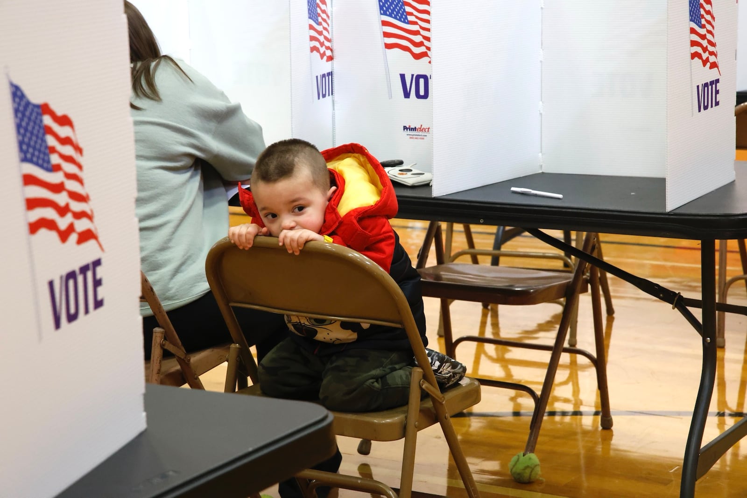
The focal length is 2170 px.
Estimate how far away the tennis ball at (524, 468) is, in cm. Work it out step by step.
Edge pixels: (508, 467), (540, 467)
True size across the line of sight: about 7.1 cm
Apparent size = 540 - 508 = 32 px
Depth = focal length * true size / apparent size = 2170 * 7.1 / 32 = 481.5 cm
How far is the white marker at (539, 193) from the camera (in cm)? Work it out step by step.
Edge pixels: (510, 188), (563, 197)
True size across the line of sight: about 11.7 cm
Apparent size = sqrt((563 - 510)^2 + (197 - 188)^2) = 54 px
Depth = focal length * true size / apparent size = 2170 * 11.7 / 54 = 470.2 cm
